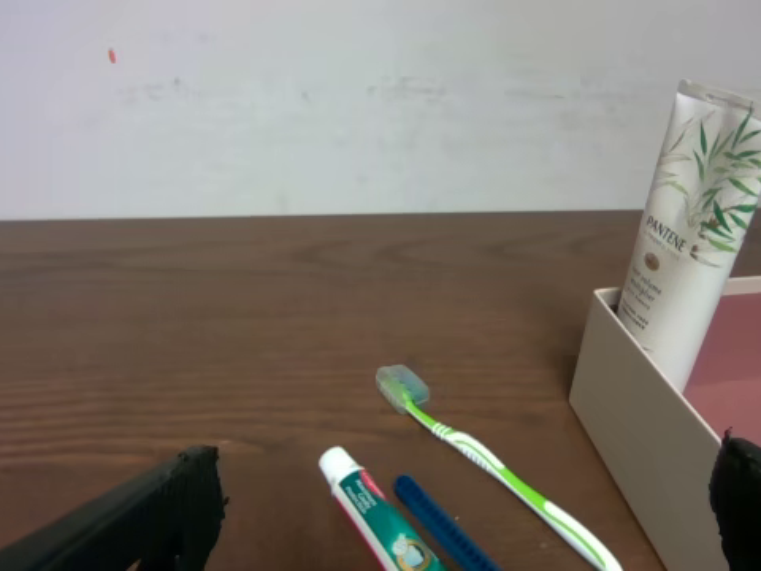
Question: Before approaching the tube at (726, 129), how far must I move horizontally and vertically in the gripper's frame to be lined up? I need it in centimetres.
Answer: Right: 12.0 centimetres, up: 3.5 centimetres.

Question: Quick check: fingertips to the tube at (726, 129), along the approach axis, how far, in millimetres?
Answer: About 165 millimetres.

